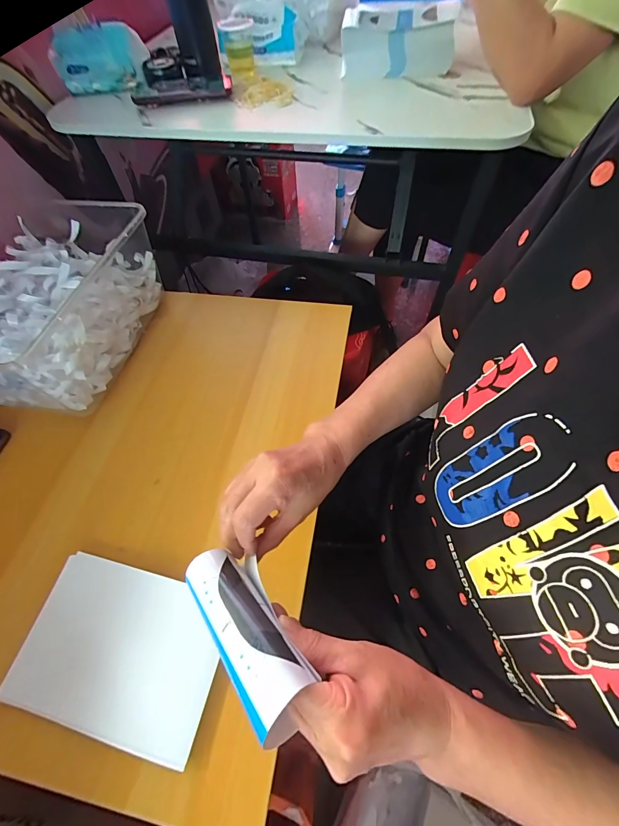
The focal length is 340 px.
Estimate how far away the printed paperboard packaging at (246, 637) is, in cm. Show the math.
Edges: (209, 550), (294, 735)
Actual size ≈ 13.9 cm
Size in pixels = √((294 − 209)² + (735 − 550)²) = 204 px
Distance from the camera = focal length × actual size / size in pixels = 340 × 13.9 / 204 = 23.2 cm
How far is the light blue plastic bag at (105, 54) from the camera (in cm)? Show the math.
Edges: (49, 57), (149, 57)
Actual size ≈ 15.8 cm
Size in pixels = 149 − 49 = 100 px
Distance from the camera = focal length × actual size / size in pixels = 340 × 15.8 / 100 = 53.7 cm
